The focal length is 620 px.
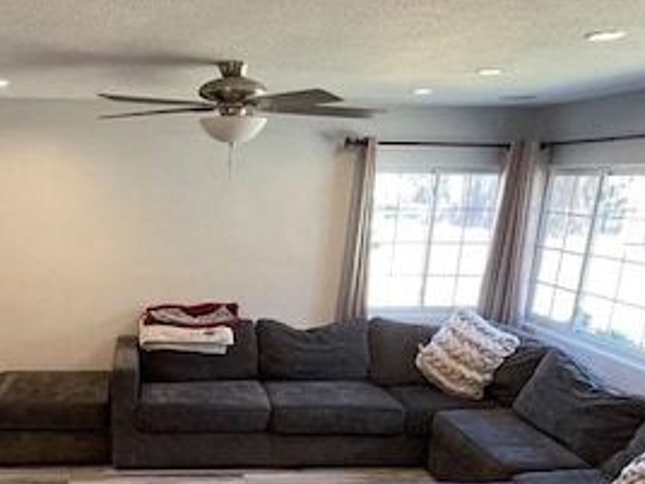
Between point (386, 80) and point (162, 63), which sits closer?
point (162, 63)

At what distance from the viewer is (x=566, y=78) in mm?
3914

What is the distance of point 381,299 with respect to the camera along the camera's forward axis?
5297mm

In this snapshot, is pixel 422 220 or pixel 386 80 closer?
pixel 386 80

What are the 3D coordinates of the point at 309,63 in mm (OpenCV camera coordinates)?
(-111, -799, 3225)

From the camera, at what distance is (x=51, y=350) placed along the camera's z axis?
14.6 feet

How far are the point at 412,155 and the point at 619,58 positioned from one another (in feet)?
6.44

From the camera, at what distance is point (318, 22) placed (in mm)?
2427

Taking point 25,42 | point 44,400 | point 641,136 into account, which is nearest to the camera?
point 25,42

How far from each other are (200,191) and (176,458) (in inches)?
79.4

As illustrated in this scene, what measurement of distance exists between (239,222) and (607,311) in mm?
2574

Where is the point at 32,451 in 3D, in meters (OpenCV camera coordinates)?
(-1.88, 1.34, 3.58)

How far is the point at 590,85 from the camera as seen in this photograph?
424cm

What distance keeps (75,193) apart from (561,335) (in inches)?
145

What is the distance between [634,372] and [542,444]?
3.01 feet

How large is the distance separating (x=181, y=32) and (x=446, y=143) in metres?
3.13

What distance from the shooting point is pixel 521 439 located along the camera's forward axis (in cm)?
358

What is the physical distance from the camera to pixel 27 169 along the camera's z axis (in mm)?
4347

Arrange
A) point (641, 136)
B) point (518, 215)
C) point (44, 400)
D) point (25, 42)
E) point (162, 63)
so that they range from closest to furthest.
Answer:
point (25, 42)
point (162, 63)
point (44, 400)
point (641, 136)
point (518, 215)

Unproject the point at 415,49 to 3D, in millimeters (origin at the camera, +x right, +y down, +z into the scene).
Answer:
(335, -761, 2981)

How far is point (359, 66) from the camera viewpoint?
3357mm

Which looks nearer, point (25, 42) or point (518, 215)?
point (25, 42)

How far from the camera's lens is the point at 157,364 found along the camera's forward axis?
13.7 feet
